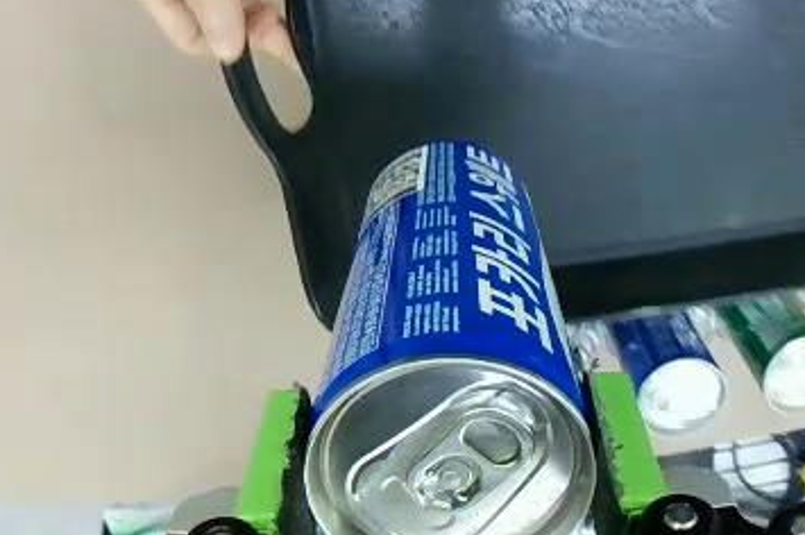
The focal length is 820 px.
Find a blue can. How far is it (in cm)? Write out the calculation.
Position in the image: (450, 454)
Edges: (329, 362), (570, 362)
Size in the image = 570 − 329 = 241 px
Actual size ≈ 4.1 cm
Distance = focal length × actual size / size in the image = 820 × 4.1 / 241 = 14.0 cm
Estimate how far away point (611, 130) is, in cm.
36.6
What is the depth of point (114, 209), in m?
0.56
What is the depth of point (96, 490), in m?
0.65
